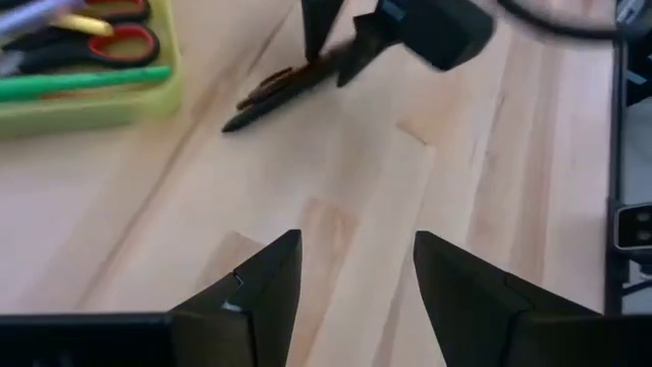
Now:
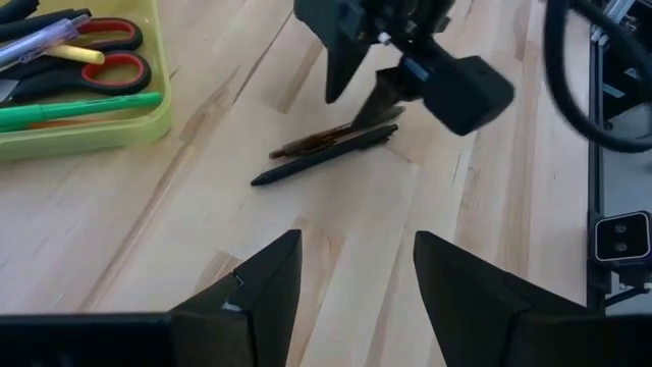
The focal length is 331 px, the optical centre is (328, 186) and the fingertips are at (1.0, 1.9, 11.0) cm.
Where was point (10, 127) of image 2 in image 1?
[16, 99]
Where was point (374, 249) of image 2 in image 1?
[388, 233]
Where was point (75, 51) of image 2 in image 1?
[82, 22]
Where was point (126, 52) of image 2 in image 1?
[135, 24]
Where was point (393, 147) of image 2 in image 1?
[408, 127]
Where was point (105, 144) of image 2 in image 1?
[112, 119]
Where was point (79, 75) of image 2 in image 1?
[87, 47]
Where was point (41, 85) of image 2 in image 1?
[47, 56]
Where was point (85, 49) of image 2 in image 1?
[92, 20]
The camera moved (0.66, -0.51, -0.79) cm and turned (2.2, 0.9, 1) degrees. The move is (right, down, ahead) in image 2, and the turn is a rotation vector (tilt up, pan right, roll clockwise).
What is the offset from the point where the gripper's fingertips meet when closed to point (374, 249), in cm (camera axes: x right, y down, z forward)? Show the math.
Same point in image 1: (388, 233)
Lens distortion: small
Without the rotation = (388, 233) rotated by (-2.2, -0.9, -1) degrees = (384, 245)
Disparity in x = 384 − 374 = 10 px
Pixels from centre = 384 − 328 = 56 px
Depth = (focal length × move right − pixels from centre × move ahead) ÷ disparity = (331 × 0.66 − 56 × (-0.79)) ÷ 10 = (218.46 − (-44.24)) ÷ 10 = 262.7 ÷ 10 = 26.3 cm
Right of the camera = (x − centre x) × depth ÷ focal length = (374 − 328) × 26.3 ÷ 331 = 3.7 cm
Down from the camera = (y − centre y) × depth ÷ focal length = (249 − 186) × 26.3 ÷ 331 = 5.0 cm
From the fingertips = (right, down, depth) − fingertips = (3.7, 5.0, 26.3) − (1.0, 1.9, 11.0) = (2.7, 3.1, 15.3) cm
Would closing now pinch that exact spot? no
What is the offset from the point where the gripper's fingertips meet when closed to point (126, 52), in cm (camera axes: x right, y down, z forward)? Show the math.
Same point in image 1: (135, 24)
Lens distortion: small
Without the rotation = (135, 24) rotated by (-2.2, -0.9, -1) degrees = (129, 41)
Disparity in y = 41 − 52 = -11 px
Pixels from centre = 41 − 186 = -145 px
Depth = (focal length × move down − pixels from centre × move ahead) ÷ disparity = (331 × (-0.51) − (-145) × (-0.79)) ÷ (-11) = (-168.81 − 114.55) ÷ (-11) = -283.36 ÷ (-11) = 25.8 cm
Right of the camera ≈ -16.0 cm
Down from the camera ≈ -10.6 cm
From the fingertips = (right, down, depth) − fingertips = (-16.0, -10.6, 25.8) − (1.0, 1.9, 11.0) = (-17.0, -12.5, 14.8) cm
Would closing now pinch that exact spot? no
